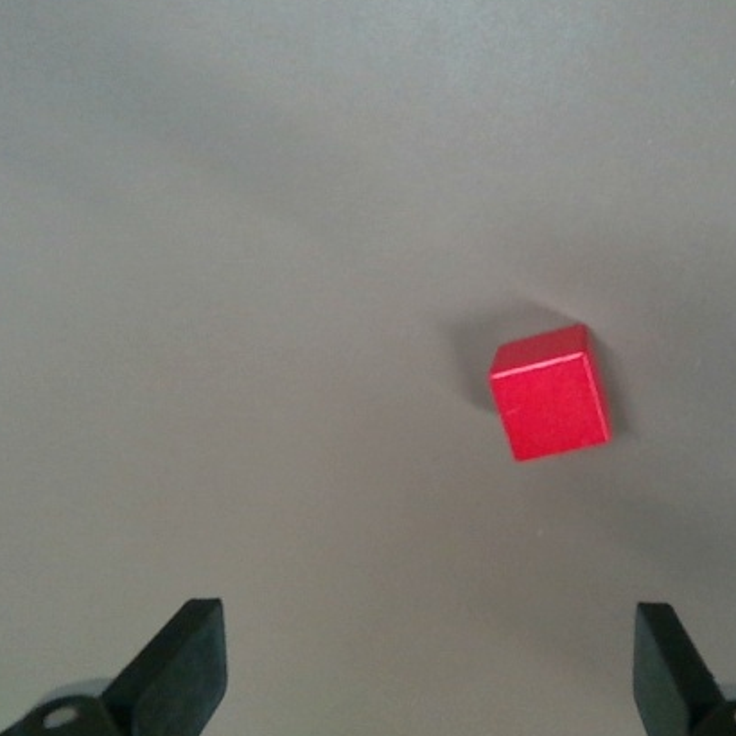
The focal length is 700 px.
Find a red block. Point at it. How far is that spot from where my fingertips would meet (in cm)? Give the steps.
Where the fingertips would meet: at (430, 645), depth ≈ 16.4 cm
Red block: at (543, 376), depth ≈ 32.6 cm
Forward = object depth - fingertip depth = 32.6 - 16.4 = 16.2 cm
Right of the fingertips ≈ 4.3 cm
Down from the fingertips ≈ -6.5 cm
Distance = sqrt(forward^2 + right^2 + down^2) = sqrt(16.2^2 + 4.3^2 + (-6.5)^2) = 18.0 cm
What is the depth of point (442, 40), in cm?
33.0
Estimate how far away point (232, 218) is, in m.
0.375
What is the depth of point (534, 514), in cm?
41.0
